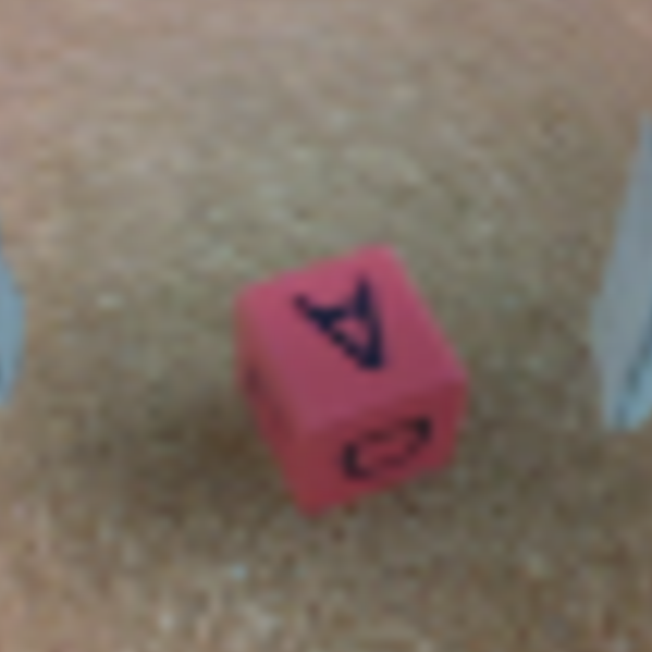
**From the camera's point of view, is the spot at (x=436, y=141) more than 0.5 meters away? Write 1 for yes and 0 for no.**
0

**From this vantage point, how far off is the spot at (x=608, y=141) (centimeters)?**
Approximately 33 centimeters.

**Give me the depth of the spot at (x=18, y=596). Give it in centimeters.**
Approximately 25 centimeters.

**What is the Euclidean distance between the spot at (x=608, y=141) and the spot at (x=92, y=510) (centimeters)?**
Approximately 16 centimeters.

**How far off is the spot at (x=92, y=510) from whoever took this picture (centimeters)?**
Approximately 26 centimeters.

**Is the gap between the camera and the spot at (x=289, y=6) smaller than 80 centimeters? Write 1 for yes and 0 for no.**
1

